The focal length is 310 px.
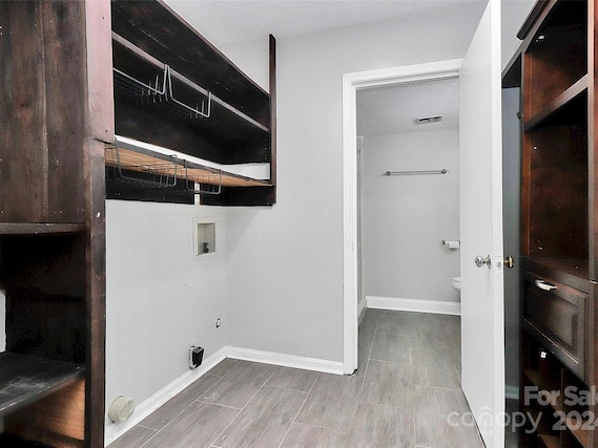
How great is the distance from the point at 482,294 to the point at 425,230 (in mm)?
2534

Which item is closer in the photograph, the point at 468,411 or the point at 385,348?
the point at 468,411

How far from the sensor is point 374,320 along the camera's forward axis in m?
3.50

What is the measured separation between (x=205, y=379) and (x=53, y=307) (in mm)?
1698

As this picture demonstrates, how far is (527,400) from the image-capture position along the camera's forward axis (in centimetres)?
144

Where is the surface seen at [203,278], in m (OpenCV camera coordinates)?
(-0.70, 0.40, 2.25)

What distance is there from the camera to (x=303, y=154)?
2319mm

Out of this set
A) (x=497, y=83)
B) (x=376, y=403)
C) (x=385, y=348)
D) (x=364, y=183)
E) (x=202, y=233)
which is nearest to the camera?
(x=497, y=83)

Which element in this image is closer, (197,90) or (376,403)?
(197,90)

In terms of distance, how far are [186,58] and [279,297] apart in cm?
171

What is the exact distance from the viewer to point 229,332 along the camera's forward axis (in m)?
2.52

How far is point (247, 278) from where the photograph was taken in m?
2.48

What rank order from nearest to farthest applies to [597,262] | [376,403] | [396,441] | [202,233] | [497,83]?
[597,262] < [497,83] < [396,441] < [376,403] < [202,233]

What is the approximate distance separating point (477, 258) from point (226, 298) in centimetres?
184

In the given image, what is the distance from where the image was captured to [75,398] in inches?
27.5

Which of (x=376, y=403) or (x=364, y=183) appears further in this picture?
(x=364, y=183)

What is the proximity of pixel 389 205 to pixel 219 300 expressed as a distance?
2565mm

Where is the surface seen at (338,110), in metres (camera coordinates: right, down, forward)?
(0.29, -0.82, 2.22)

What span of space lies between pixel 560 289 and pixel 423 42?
174 centimetres

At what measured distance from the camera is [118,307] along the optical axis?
1562mm

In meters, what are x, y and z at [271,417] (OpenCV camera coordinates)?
(-0.15, 1.09, 1.74)

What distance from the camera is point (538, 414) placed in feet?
4.46

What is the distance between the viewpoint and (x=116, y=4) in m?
1.29
